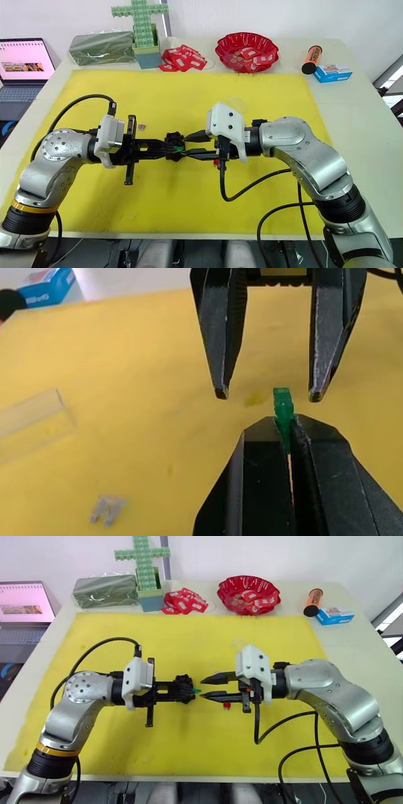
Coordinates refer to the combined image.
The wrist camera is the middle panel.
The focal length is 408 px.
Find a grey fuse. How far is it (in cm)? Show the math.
Location: (105, 509)
Edge pixels: (103, 522), (114, 497)
Apparent size = √((114 − 103)² + (522 − 497)²) = 27 px
Real size ≈ 1.7 cm
Distance = focal length × real size / apparent size = 408 × 1.7 / 27 = 25.7 cm
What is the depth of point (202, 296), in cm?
13.1
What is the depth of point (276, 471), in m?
0.07
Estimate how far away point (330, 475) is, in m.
0.07
